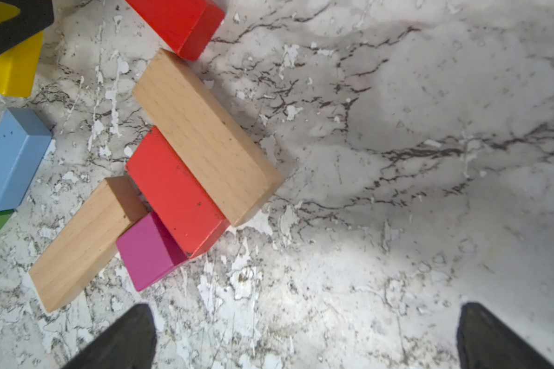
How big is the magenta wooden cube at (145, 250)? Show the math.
Actual span ~ 3.1 cm
Edge pixels: (129, 228), (164, 276)
Span in the image = sqrt((164 - 129)**2 + (276 - 228)**2) = 59 px
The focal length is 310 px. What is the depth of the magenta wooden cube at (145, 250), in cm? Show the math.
Depth = focal length * actual span / span in the image = 310 * 3.1 / 59 = 16.3 cm
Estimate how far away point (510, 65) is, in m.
0.121
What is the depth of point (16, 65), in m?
0.179
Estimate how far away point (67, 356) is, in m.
0.207
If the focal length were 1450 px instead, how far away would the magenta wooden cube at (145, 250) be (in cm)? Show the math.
Depth = focal length * actual span / span in the image = 1450 * 3.1 / 59 = 76.2 cm
